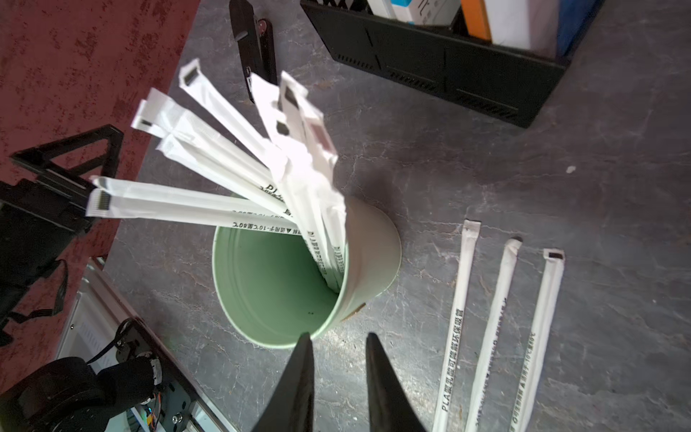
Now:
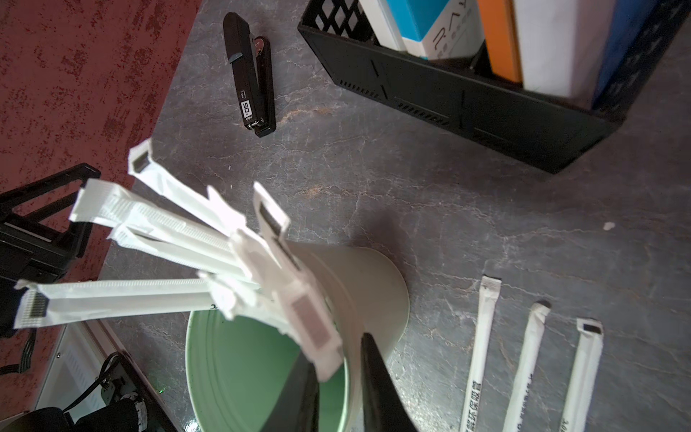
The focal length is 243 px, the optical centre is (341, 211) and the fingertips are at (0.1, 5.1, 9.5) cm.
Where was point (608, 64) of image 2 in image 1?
[565, 25]
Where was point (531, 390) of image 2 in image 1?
[505, 312]
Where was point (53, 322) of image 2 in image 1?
[114, 214]
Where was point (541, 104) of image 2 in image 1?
[506, 56]
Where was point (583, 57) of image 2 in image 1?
[537, 10]
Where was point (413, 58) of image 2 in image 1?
[401, 24]
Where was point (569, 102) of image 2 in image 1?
[529, 52]
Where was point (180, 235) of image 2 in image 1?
[215, 145]
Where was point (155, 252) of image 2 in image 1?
[194, 163]
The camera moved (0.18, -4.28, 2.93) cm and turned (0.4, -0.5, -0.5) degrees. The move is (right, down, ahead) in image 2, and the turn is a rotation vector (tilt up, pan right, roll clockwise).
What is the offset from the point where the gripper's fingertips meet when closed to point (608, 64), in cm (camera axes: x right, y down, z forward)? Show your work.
Match in image 1: (565, 25)
Lens distortion: small
With the camera's turn undone = (565, 25) rotated by (-0.4, 0.5, 0.5) degrees = (569, 28)
Shift in x = 569 − 608 = -39 px
Pixels from centre = 569 − 341 = 228 px
Depth = (focal length × move right − pixels from centre × move ahead) / shift = (243 × 0.18 − 228 × 2.93) / (-39) = (43.74 − 668.04) / (-39) = -624.3 / (-39) = 16.0 cm
Right of the camera ≈ 17.7 cm
Down from the camera ≈ -9.1 cm
From the fingertips = (right, down, depth) − fingertips = (17.7, -9.1, 16.0) − (0.1, 5.1, 9.5) = (17.6, -14.2, 6.5) cm
Would closing now pinch that exact spot? no
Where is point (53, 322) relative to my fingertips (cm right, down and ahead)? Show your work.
Match in image 1: (114, 214)
Lens distortion: small
With the camera's turn undone = (114, 214) rotated by (-0.4, 0.5, 0.5) degrees = (118, 214)
Shift in y = 214 − 322 = -108 px
Pixels from centre = 214 − 211 = 3 px
Depth = (focal length × move down − pixels from centre × move ahead) / shift = (243 × (-4.28) − 3 × 2.93) / (-108) = (-1040.04 − 8.79) / (-108) = -1048.83 / (-108) = 9.7 cm
Right of the camera ≈ -11.6 cm
Down from the camera ≈ 4.1 cm
From the fingertips = (right, down, depth) − fingertips = (-11.6, 4.1, 9.7) − (0.1, 5.1, 9.5) = (-11.7, -1.0, 0.2) cm
Would closing now pinch that exact spot? no
